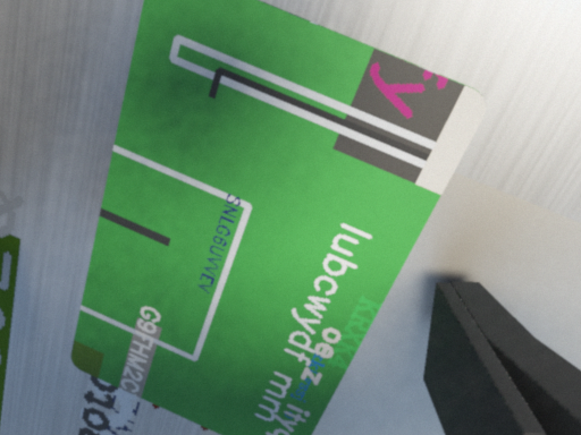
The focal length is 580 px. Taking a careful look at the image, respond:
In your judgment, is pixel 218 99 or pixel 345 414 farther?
pixel 345 414

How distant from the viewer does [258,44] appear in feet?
0.288

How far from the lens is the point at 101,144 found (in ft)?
0.334

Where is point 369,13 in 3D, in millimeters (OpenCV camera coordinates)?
(11, -29, 83)

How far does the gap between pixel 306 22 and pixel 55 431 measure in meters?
0.112

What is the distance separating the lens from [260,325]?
0.109 meters

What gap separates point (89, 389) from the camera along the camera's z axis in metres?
0.128

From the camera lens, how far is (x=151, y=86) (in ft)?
0.310

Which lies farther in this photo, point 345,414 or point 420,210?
point 345,414

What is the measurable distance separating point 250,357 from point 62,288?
41 mm

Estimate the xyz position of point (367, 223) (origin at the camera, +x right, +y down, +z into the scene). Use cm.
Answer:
(1.3, 0.1, 9.5)

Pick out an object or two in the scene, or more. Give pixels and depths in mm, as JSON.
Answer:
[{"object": "card", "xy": [258, 209], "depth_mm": 99}]

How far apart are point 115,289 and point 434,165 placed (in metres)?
0.066

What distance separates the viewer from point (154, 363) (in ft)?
0.391

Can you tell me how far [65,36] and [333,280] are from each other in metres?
0.061

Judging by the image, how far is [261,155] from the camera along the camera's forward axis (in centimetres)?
9.5

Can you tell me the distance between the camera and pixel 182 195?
101 mm
